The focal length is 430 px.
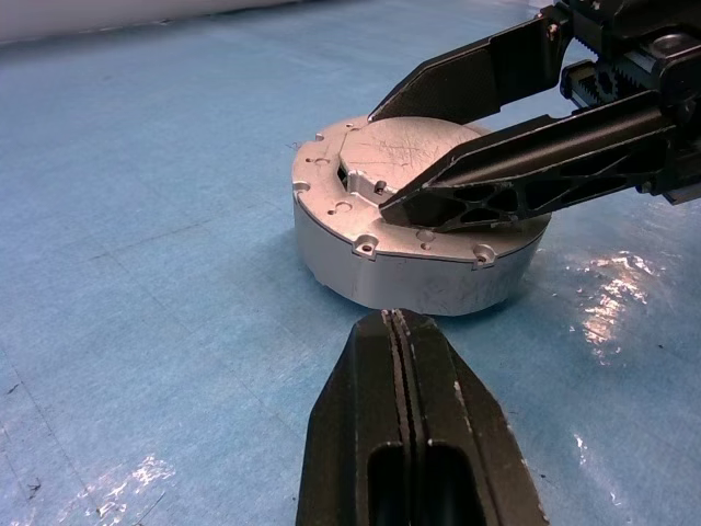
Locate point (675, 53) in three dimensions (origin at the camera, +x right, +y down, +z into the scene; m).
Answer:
(0.078, -0.052, 0.102)

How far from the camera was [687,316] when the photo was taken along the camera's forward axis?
0.537 feet

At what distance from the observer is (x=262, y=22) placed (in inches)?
17.86

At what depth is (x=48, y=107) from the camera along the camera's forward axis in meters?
0.27

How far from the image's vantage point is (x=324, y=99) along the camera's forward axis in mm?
302

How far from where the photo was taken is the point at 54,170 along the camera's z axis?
213mm

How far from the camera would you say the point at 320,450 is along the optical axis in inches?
2.56

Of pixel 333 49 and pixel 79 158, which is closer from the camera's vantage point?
pixel 79 158

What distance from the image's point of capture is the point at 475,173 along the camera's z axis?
114 millimetres

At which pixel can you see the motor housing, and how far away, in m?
(421, 279), 0.134 m

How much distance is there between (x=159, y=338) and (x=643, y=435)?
15.1cm

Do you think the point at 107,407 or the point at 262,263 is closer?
the point at 107,407

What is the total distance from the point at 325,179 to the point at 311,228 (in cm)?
2.0

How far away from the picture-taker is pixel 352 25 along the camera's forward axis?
467 mm

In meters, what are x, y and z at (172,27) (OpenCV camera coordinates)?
(-0.178, -0.239, 0.421)

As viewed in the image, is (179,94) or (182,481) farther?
(179,94)

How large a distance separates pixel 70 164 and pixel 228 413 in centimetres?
17.3

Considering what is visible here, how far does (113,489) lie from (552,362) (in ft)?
0.44
